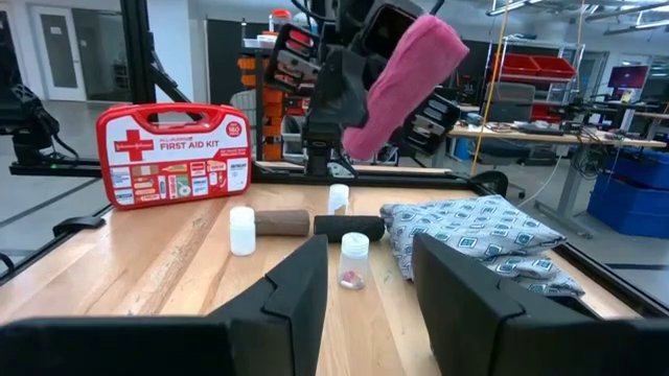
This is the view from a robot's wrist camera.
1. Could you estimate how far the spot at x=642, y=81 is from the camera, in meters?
4.574
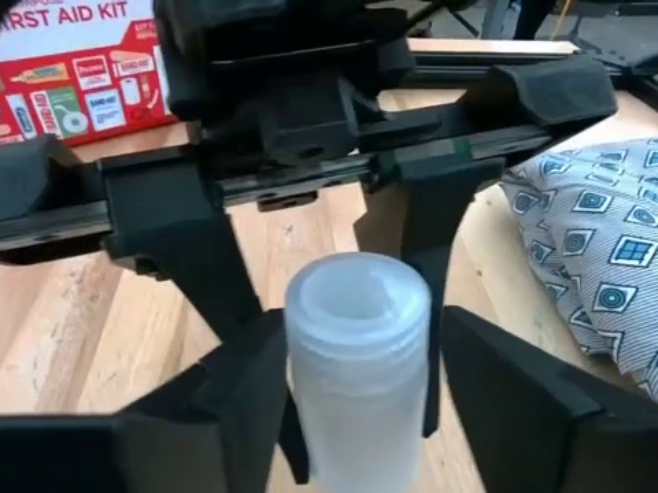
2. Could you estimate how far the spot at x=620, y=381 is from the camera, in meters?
0.243
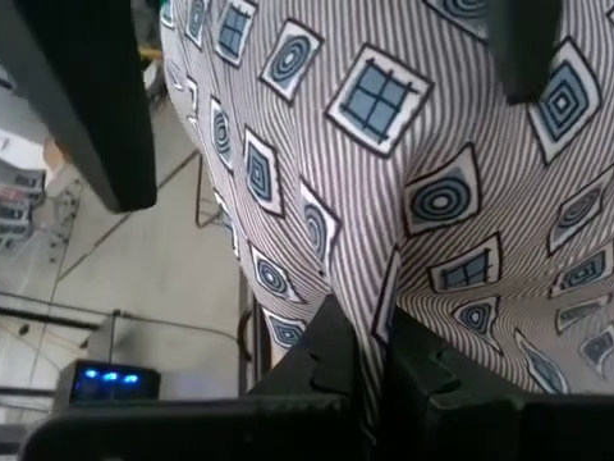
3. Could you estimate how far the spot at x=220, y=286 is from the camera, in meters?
2.354
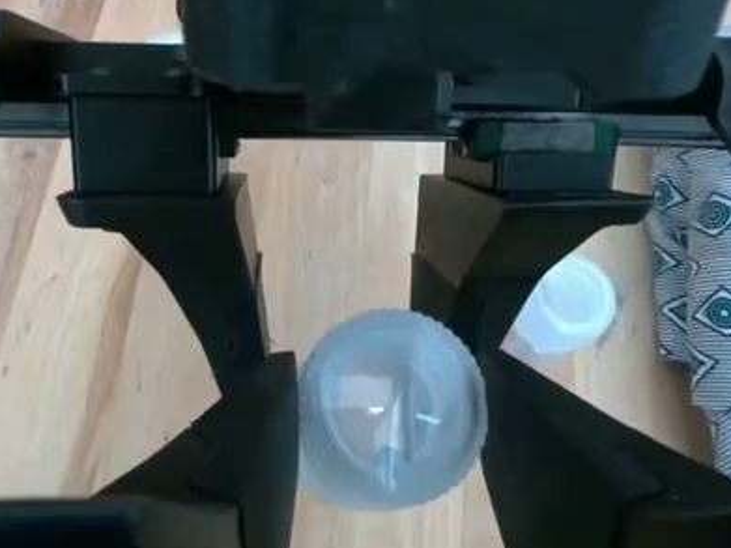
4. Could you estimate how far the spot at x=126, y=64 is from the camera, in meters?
0.094
